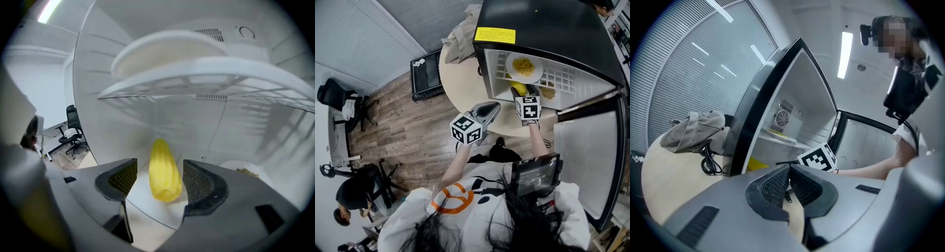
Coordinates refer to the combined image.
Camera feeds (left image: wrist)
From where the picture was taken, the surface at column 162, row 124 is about 239 millimetres away.
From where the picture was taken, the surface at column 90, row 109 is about 97 millimetres away.
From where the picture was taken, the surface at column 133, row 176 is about 84 millimetres away.
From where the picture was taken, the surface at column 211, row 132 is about 168 millimetres away.
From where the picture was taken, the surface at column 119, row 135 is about 149 millimetres away.
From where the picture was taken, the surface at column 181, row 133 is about 214 millimetres away.
